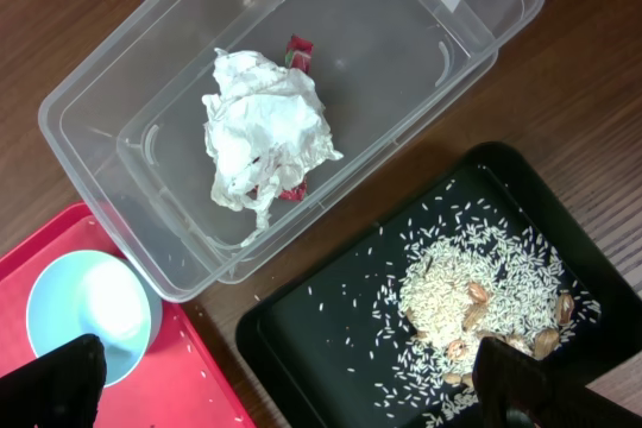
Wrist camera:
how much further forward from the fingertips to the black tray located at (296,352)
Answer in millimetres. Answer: 194 millimetres
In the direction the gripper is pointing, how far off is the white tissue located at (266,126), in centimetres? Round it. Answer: 24 centimetres
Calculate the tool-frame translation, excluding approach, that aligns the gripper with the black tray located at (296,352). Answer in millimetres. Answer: right by 6 millimetres, down by 190 millimetres
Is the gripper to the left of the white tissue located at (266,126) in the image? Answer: no
